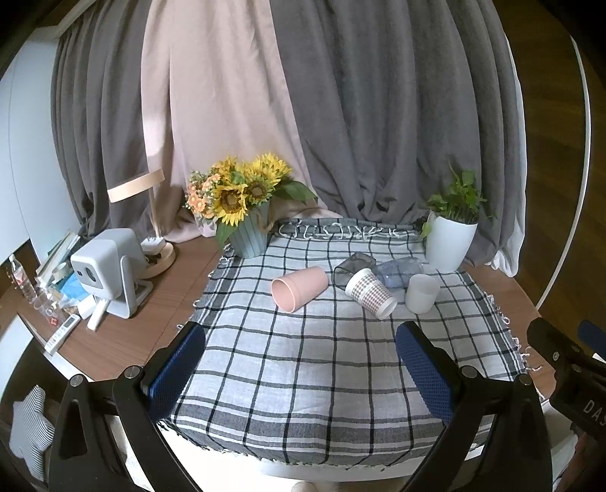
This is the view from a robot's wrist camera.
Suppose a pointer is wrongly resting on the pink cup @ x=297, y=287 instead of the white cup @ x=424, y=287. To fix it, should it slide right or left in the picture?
right

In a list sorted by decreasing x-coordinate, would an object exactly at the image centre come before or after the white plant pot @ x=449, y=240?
after

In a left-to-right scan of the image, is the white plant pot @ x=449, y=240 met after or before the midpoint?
after

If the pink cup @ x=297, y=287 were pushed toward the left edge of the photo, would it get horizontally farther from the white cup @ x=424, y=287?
yes

